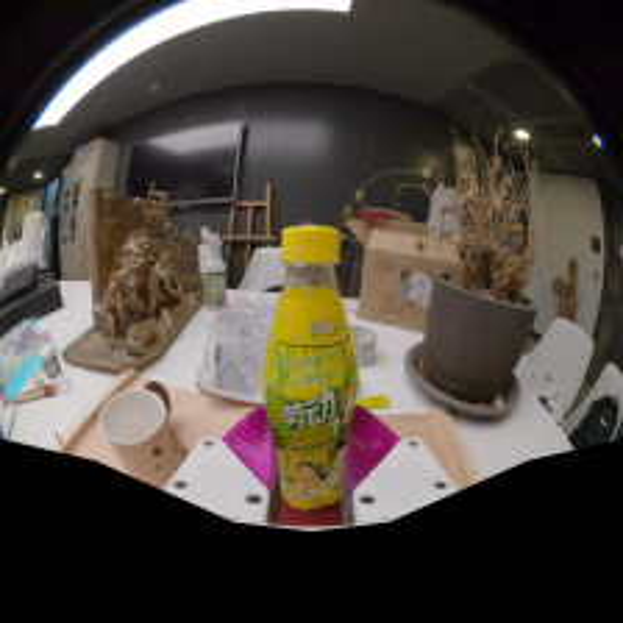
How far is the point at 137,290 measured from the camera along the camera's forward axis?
0.47 metres

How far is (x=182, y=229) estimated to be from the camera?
2.24 m

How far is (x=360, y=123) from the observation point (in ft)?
6.29

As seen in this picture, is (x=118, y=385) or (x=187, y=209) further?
(x=187, y=209)

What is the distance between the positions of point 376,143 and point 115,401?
2.71m

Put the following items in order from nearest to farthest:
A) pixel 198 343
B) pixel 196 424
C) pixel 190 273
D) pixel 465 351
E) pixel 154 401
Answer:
pixel 154 401 → pixel 196 424 → pixel 465 351 → pixel 198 343 → pixel 190 273

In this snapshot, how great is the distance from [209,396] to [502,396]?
21.94 inches

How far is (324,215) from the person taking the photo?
7.341ft

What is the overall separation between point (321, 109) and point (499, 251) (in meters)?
2.50

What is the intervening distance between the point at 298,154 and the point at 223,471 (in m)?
2.53

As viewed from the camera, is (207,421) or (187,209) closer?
(207,421)

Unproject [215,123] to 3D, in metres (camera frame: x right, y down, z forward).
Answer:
(-1.004, -1.947, 1.797)

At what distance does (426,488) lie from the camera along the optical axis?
6.2 cm

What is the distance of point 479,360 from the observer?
31.3cm

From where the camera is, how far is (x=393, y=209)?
221.5cm

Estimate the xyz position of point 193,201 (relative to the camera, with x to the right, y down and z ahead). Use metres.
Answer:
(-1.189, -1.093, 2.053)

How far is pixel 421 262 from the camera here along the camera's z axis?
0.62m

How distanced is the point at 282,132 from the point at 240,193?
0.78m

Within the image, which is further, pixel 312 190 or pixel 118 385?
pixel 312 190

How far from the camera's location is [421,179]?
2.10m

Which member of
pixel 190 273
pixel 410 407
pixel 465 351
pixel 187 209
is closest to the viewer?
pixel 465 351

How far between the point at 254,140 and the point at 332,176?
2.941ft

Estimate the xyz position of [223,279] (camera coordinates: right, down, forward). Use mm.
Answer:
(-260, -92, 683)
